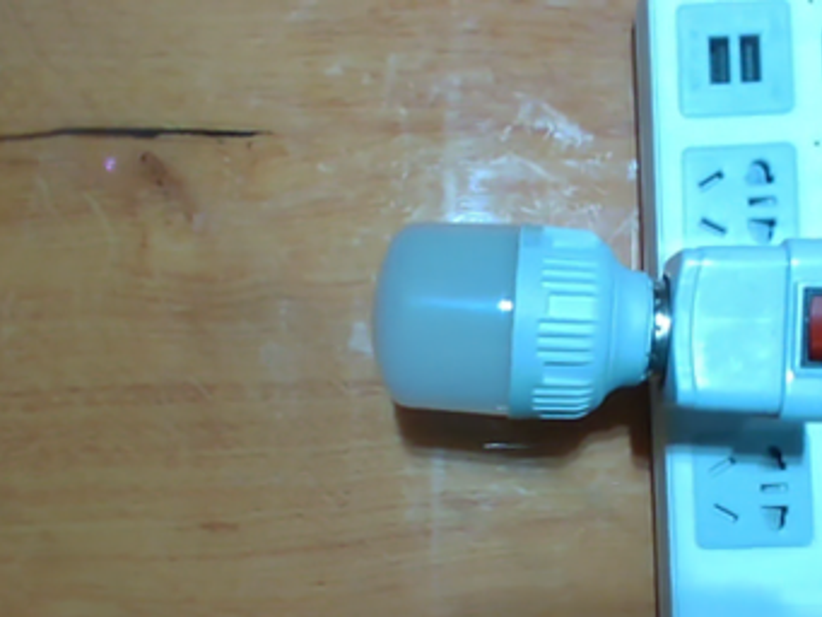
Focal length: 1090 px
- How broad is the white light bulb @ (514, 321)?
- 4.5 centimetres.
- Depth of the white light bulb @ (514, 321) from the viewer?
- 25.9 centimetres.
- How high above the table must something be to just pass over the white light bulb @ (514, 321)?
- 9.1 centimetres.
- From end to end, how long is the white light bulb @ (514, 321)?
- 6.8 centimetres.
